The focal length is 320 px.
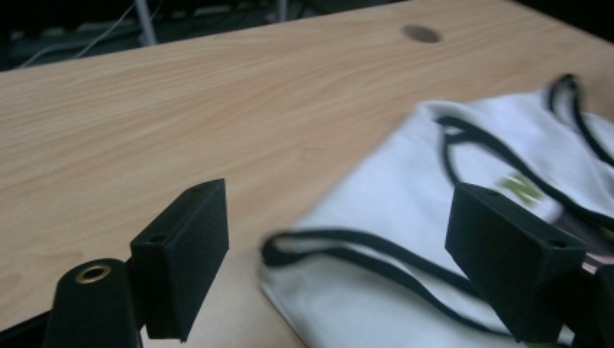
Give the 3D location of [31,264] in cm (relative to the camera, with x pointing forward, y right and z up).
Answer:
(15.3, -13.5, -4.4)

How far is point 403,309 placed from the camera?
152mm

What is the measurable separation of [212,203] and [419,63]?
313 mm

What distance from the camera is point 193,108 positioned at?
0.24m

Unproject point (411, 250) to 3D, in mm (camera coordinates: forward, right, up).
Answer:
(171, 57, -41)

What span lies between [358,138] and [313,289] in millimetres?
124

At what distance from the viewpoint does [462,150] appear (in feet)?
0.78

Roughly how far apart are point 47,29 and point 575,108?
6.852 feet

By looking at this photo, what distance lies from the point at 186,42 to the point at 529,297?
0.34m

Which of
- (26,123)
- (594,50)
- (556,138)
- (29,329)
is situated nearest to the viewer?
(29,329)

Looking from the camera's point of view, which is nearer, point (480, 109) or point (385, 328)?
point (385, 328)

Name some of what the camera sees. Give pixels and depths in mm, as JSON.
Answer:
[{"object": "table", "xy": [180, 115], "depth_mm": 237}]

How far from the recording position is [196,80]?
0.884ft

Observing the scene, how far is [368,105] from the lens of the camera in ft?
0.89

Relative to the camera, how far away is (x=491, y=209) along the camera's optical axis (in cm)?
8.1

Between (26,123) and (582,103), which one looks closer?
(26,123)

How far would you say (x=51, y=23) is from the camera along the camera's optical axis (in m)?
1.54

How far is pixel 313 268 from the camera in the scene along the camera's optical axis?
6.56 inches
